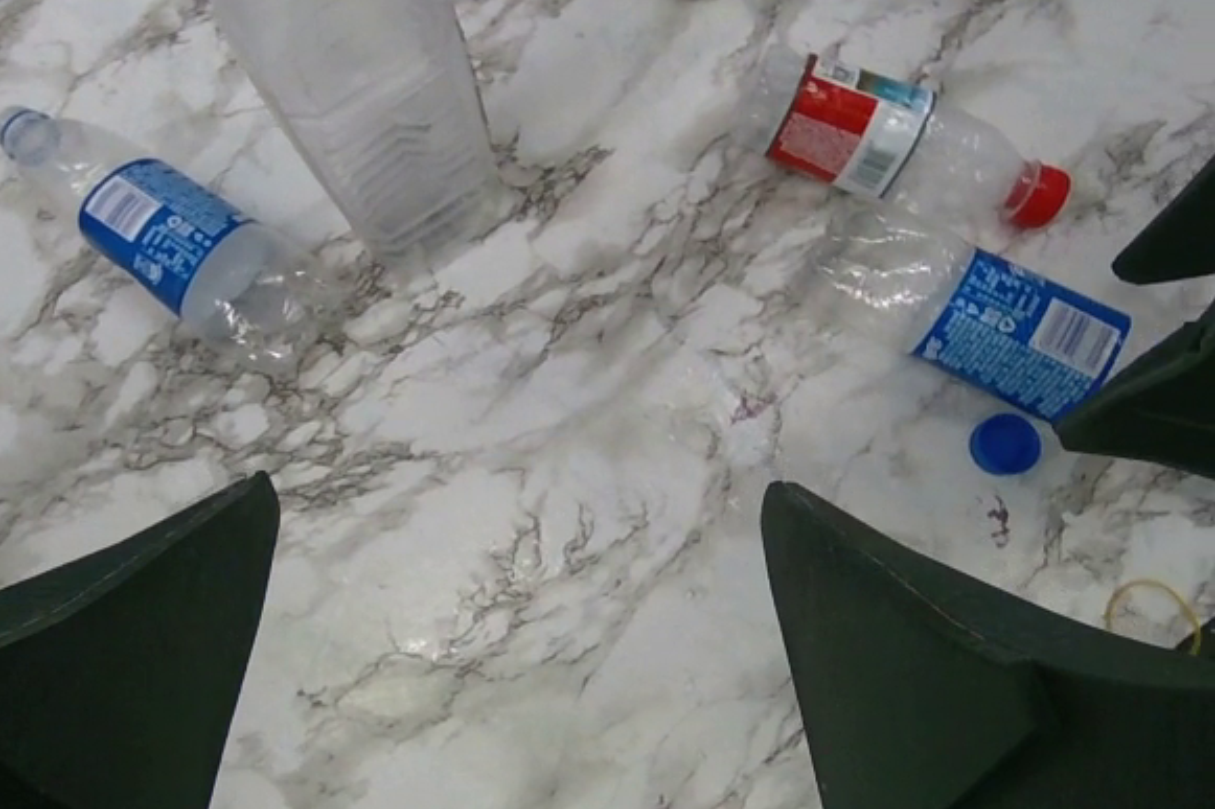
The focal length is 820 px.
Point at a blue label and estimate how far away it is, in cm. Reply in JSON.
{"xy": [1019, 335], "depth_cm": 37.5}
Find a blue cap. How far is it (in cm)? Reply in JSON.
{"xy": [1004, 440], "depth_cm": 40.6}
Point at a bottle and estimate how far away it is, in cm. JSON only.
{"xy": [346, 36], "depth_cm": 29.9}
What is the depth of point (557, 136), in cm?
48.1
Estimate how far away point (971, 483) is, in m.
0.413
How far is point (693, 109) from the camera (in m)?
0.479
